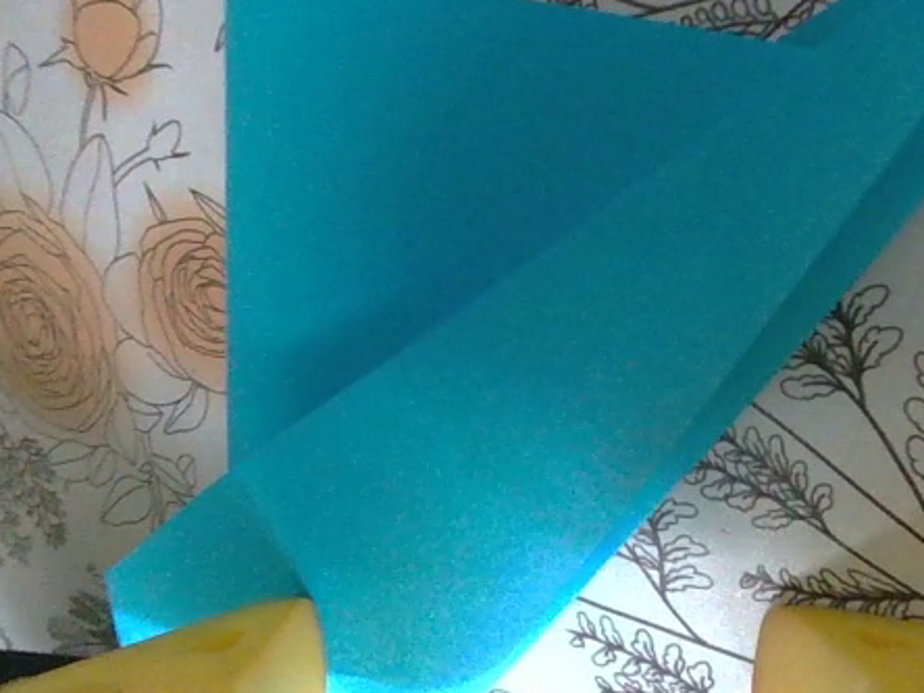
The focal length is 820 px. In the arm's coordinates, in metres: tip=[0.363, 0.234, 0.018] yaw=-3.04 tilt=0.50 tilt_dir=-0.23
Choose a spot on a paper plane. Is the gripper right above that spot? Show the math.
Paper plane: at (560, 348)
Spot straight below the gripper: (555, 635)
Offset right in the image ~ 0.002 m
Offset up in the image ~ 0.035 m
Image right, in the arm's axes = (cos(yaw), sin(yaw)) = (cos(-3.04), sin(-3.04)) = (-0.995, -0.101)
Image up, in the arm's axes = (-sin(yaw), cos(yaw)) = (0.101, -0.995)
Move = offset right * image right + offset up * image up = 0.002 * (-0.995, -0.101) + 0.035 * (0.101, -0.995) = (0.002, -0.035) m
New position = tip + move = (0.363, 0.234) + (0.002, -0.035) = (0.365, 0.199) m
Length of the move = sqrt(0.002**2 + (-0.035)**2) = 0.035 m
Lined up (within 0.02 m)? 0.035 >= 0.02, so no
